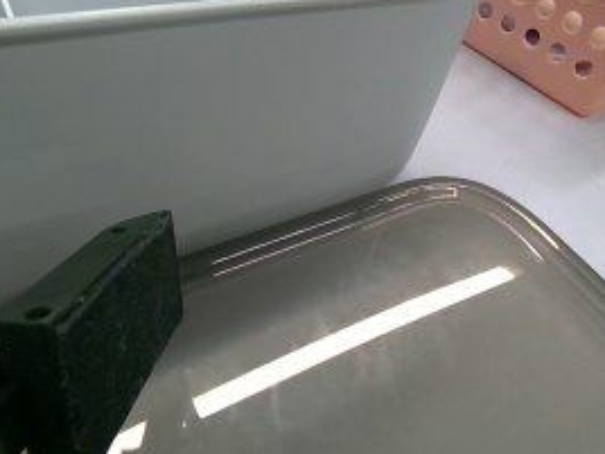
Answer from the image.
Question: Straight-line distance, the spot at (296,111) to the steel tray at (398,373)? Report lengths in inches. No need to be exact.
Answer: The distance is about 3 inches.

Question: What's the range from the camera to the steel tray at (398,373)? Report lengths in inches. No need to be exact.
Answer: Close to 5 inches.

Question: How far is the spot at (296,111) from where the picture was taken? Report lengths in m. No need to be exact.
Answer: 0.12 meters from the camera.

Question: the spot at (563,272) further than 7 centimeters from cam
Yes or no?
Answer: Yes

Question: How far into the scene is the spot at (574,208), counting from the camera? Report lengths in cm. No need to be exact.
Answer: The depth is 19 centimeters.

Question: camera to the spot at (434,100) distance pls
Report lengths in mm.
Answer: About 155 millimeters from the camera.

